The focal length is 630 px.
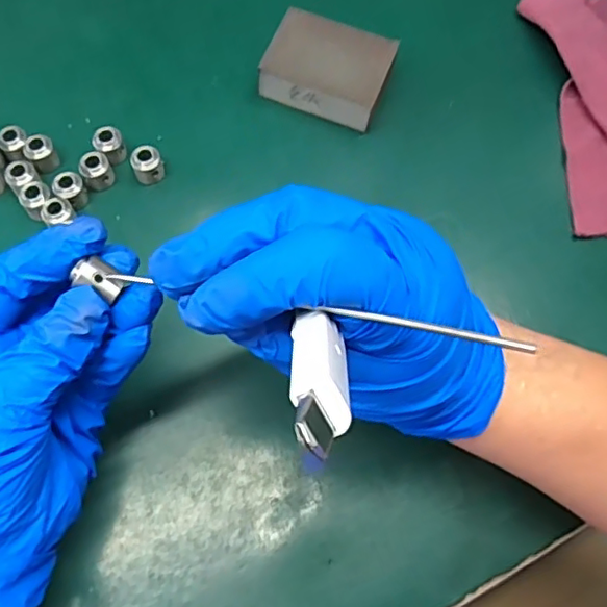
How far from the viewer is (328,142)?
369mm

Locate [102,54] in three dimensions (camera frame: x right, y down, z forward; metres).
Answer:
(-0.126, -0.157, 0.387)

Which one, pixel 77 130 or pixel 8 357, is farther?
pixel 77 130

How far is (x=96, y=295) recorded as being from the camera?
0.219 metres

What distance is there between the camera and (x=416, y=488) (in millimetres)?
302

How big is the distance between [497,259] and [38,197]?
0.249 m

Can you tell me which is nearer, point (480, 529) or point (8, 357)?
point (8, 357)

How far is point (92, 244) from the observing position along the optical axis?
22.4 cm

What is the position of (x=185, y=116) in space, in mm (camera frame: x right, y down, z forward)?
(-70, -112, 370)

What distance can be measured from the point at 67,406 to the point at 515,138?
28.7cm

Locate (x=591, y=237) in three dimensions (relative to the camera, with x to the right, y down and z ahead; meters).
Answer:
(0.156, -0.036, 0.354)

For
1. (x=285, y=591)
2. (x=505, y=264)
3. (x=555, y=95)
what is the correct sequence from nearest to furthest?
(x=285, y=591) < (x=505, y=264) < (x=555, y=95)

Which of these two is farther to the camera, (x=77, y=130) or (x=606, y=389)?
(x=77, y=130)

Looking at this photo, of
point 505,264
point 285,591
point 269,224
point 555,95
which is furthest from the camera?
point 555,95

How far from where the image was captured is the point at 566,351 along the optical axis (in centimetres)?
26.0

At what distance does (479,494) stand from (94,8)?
0.369 metres

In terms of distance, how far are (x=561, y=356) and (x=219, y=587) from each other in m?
0.176

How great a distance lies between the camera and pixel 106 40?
1.285 feet

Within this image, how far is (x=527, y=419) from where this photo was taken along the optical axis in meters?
0.246

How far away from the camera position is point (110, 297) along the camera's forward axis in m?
0.225

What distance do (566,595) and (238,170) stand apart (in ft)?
1.100

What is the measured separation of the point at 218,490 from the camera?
298 mm

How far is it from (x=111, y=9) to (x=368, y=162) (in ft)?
0.653
